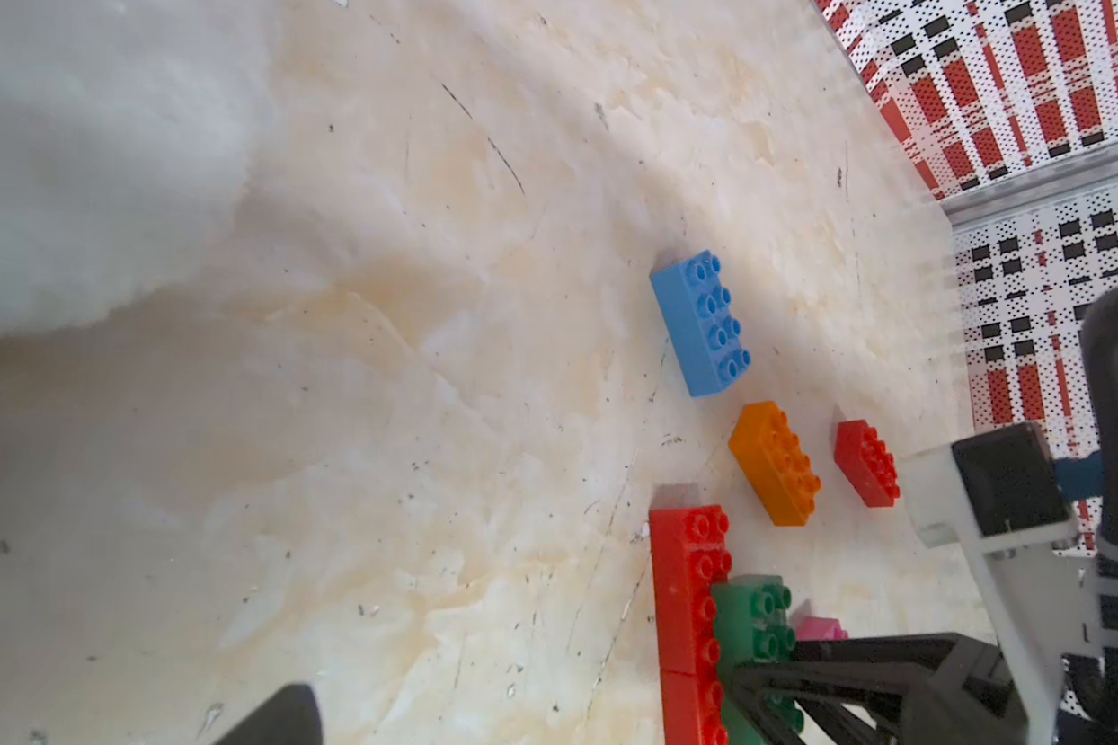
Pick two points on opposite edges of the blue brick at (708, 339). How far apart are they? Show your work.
Physical size ~ 6.2 cm
Edges: (682, 262), (725, 388)
Size in pixels = sqrt((725 - 682)**2 + (388 - 262)**2) = 133 px
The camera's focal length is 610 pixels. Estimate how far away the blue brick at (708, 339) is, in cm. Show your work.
Distance from the camera = focal length * physical size / size in pixels = 610 * 6.2 / 133 = 28.4 cm
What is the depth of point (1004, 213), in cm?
83.3
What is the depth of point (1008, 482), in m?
0.197
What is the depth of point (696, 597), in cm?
25.9
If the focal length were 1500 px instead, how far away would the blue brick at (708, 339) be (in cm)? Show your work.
Distance from the camera = focal length * physical size / size in pixels = 1500 * 6.2 / 133 = 69.9 cm
